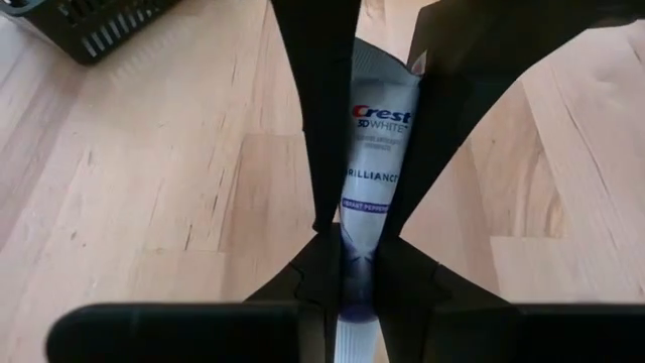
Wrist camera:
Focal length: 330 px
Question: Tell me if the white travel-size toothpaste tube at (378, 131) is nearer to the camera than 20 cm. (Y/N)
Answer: Y

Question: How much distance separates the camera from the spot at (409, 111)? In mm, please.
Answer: 86

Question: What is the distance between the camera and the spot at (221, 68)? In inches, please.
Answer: 8.7

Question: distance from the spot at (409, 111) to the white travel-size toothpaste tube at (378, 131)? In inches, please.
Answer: 0.4

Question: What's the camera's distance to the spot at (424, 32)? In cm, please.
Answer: 10.0

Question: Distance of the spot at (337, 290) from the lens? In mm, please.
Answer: 86

